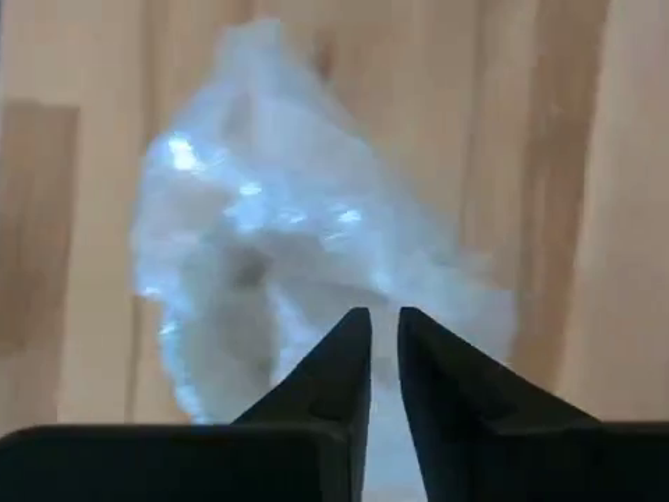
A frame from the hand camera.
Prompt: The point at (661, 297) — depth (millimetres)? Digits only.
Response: 229

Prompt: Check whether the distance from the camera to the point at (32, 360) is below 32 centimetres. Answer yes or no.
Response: Yes

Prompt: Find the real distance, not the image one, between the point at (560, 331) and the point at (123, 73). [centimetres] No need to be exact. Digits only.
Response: 27

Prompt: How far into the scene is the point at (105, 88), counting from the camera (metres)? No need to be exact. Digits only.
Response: 0.25

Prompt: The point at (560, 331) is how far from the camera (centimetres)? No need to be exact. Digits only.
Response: 23

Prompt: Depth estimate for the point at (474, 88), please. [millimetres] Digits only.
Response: 235

